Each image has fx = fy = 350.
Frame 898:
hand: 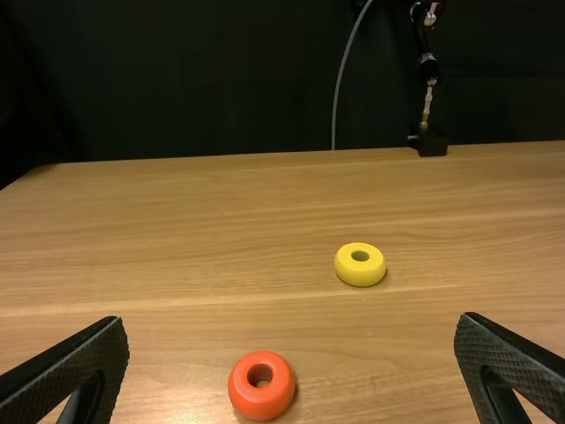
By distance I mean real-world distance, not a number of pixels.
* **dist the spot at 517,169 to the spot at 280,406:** 20.1 inches
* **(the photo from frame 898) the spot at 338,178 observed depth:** 20.2 inches
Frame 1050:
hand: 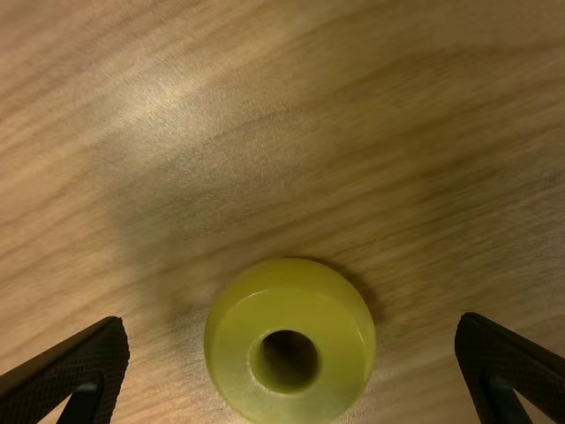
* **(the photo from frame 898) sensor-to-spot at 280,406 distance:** 8.2 inches
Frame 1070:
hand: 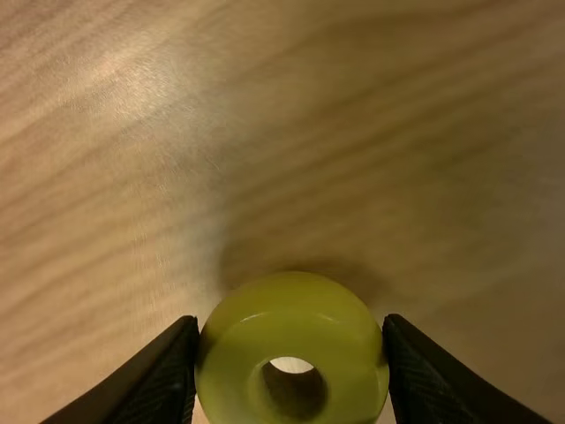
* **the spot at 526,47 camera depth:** 3.4 inches
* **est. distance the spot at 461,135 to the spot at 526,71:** 0.9 inches
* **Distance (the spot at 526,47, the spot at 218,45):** 3.1 inches
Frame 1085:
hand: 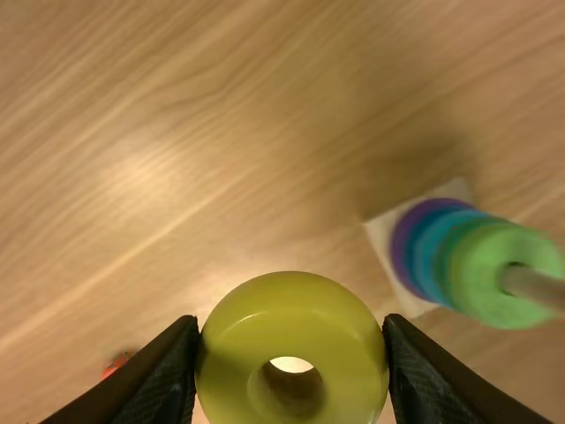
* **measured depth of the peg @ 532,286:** 5.9 inches
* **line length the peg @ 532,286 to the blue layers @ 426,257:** 2.6 inches
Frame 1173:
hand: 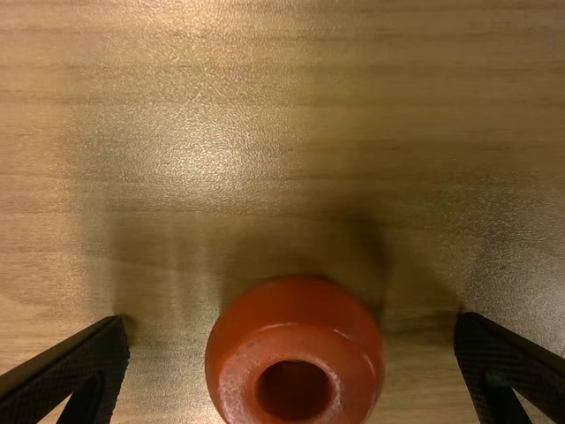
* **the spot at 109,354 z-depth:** 2.9 inches
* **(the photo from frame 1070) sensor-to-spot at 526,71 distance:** 3.5 inches
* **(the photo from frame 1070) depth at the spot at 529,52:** 3.4 inches
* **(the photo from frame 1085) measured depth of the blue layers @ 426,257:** 8.3 inches
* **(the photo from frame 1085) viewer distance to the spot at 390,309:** 11.3 inches
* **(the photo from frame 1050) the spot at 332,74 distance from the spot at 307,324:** 2.6 inches
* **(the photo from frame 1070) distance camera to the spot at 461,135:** 3.6 inches
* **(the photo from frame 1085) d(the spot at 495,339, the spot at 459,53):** 9.4 inches
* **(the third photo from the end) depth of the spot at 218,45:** 3.5 inches
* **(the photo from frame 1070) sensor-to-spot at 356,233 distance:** 4.0 inches
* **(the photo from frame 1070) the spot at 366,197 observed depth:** 3.8 inches
